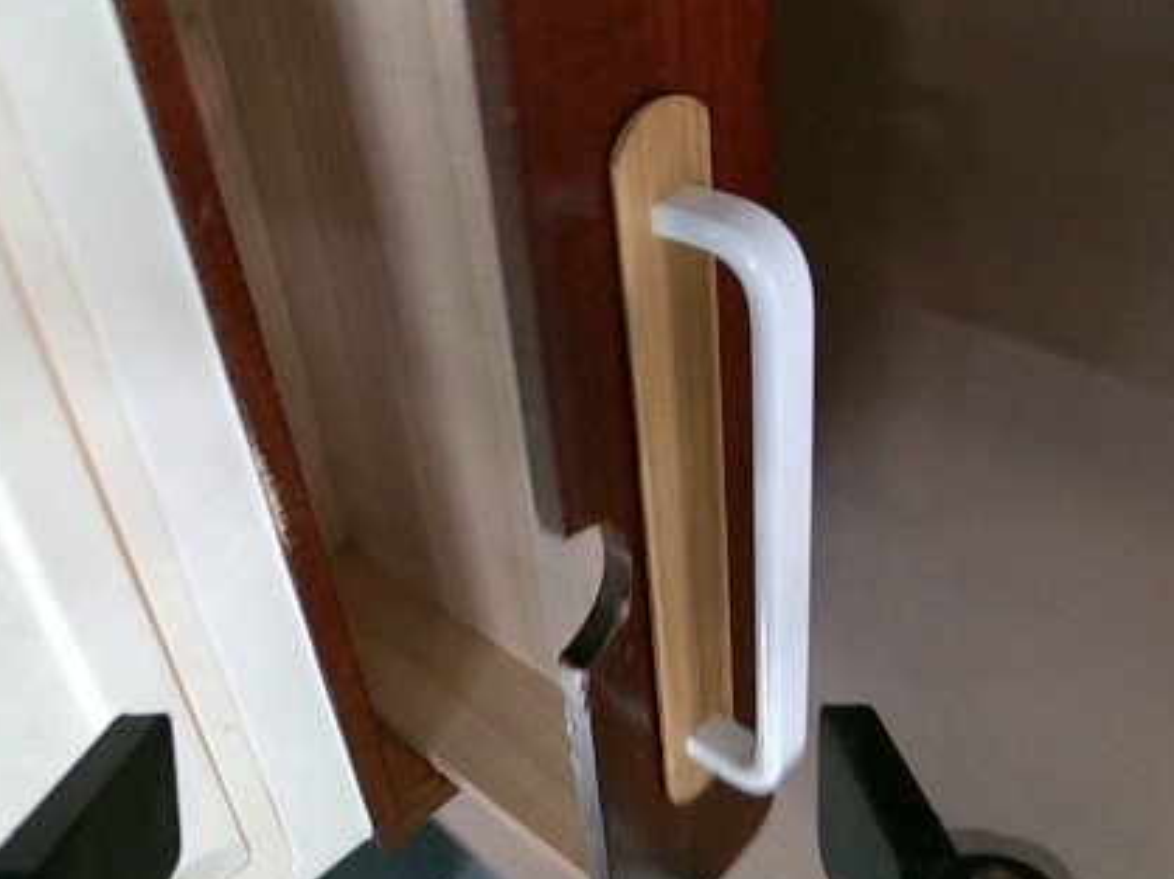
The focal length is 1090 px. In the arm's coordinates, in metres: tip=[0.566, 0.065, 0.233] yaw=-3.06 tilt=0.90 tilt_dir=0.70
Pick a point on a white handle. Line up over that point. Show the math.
White handle: pixel (770, 478)
Going straight down, the gripper lands at: (1145, 153)
Error right in the picture: about -0.010 m
Error up in the picture: about -0.027 m
Picture right, in the arm's axes = (cos(yaw), sin(yaw)) = (cos(-3.06), sin(-3.06)) = (-0.997, -0.082)
Picture up, in the arm's axes = (-sin(yaw), cos(yaw)) = (0.082, -0.997)
Move = error right * picture right + error up * picture up = -0.010 * (-0.997, -0.082) + (-0.027) * (0.082, -0.997) = (0.008, 0.028) m
Goal = tip + move = (0.566, 0.065) + (0.008, 0.028) = (0.574, 0.093) m
Distance to move = sqrt(0.008^2 + 0.028^2) = 0.029 m
Lined up before moving (within 0.02 m)? 0.029 >= 0.02, so no
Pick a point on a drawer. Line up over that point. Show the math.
Drawer: pixel (605, 195)
Going straight down, the gripper lands at: (1145, 153)
Error right in the picture: about -0.050 m
Error up in the picture: about 0.032 m, after correcting for the viewing angle (in raw pixels, the point is below the landing spot)
Picture right, in the arm's axes = (cos(yaw), sin(yaw)) = (cos(-3.06), sin(-3.06)) = (-0.997, -0.082)
Picture up, in the arm's axes = (-sin(yaw), cos(yaw)) = (0.082, -0.997)
Move = error right * picture right + error up * picture up = -0.050 * (-0.997, -0.082) + 0.032 * (0.082, -0.997) = (0.052, -0.028) m
Goal = tip + move = (0.566, 0.065) + (0.052, -0.028) = (0.618, 0.037) m
Distance to move = sqrt(0.052^2 + (-0.028)^2) = 0.059 m
Lined up before moving (within 0.02 m)? 0.059 >= 0.02, so no
